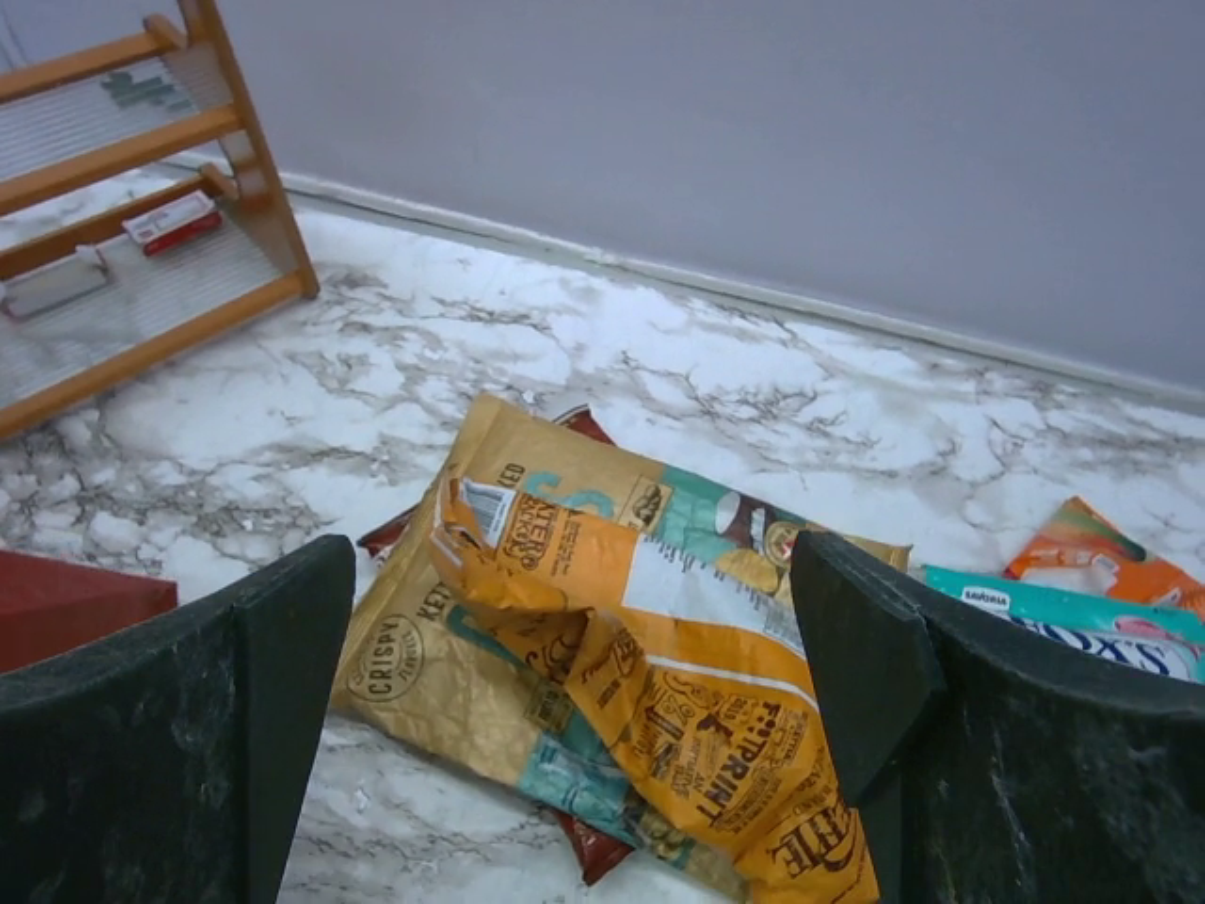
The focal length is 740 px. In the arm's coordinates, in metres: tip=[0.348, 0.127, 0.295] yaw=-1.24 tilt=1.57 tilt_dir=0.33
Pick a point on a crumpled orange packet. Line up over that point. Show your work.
Crumpled orange packet: pixel (641, 650)
Where the gripper would land: (581, 837)
Gap right in the image ≈ 0.028 m
Gap up in the image ≈ 0.070 m
Image right, in the arm's axes = (cos(yaw), sin(yaw)) = (cos(-1.24), sin(-1.24)) = (0.325, -0.946)
Image up, in the arm's axes = (-sin(yaw), cos(yaw)) = (0.946, 0.325)
Move = gap right · image right + gap up · image up = 0.028 · (0.325, -0.946) + 0.070 · (0.946, 0.325) = (0.075, -0.004) m
Target = tip + move = (0.348, 0.127) + (0.075, -0.004) = (0.423, 0.123) m
Distance to move = √(0.075² + (-0.004)²) = 0.075 m
Lined up to begin with (within 0.02 m)? 0.075 ≥ 0.02, so no
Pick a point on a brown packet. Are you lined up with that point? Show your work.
Brown packet: pixel (405, 660)
Where the gripper would land: (581, 837)
Gap right in the image ≈ -0.091 m
Gap up in the image ≈ 0.081 m
Image right, in the arm's axes = (cos(yaw), sin(yaw)) = (cos(-1.24), sin(-1.24)) = (0.325, -0.946)
Image up, in the arm's axes = (-sin(yaw), cos(yaw)) = (0.946, 0.325)
Move = gap right · image right + gap up · image up = -0.091 · (0.325, -0.946) + 0.081 · (0.946, 0.325) = (0.047, 0.112) m
Target = tip + move = (0.348, 0.127) + (0.047, 0.112) = (0.395, 0.239) m
Distance to move = √(0.047² + 0.112²) = 0.121 m
Lined up (within 0.02 m)? 0.121 ≥ 0.02, so no
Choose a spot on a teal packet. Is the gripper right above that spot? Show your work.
Teal packet: pixel (1055, 622)
Where the gripper would land: (581, 837)
Gap right in the image ≈ 0.231 m
Gap up in the image ≈ 0.080 m
Image right, in the arm's axes = (cos(yaw), sin(yaw)) = (cos(-1.24), sin(-1.24)) = (0.325, -0.946)
Image up, in the arm's axes = (-sin(yaw), cos(yaw)) = (0.946, 0.325)
Move = gap right · image right + gap up · image up = 0.231 · (0.325, -0.946) + 0.080 · (0.946, 0.325) = (0.151, -0.193) m
Target = tip + move = (0.348, 0.127) + (0.151, -0.193) = (0.499, -0.066) m
Distance to move = √(0.151² + (-0.193)²) = 0.245 m
Lined up (within 0.02 m)? 0.245 ≥ 0.02, so no
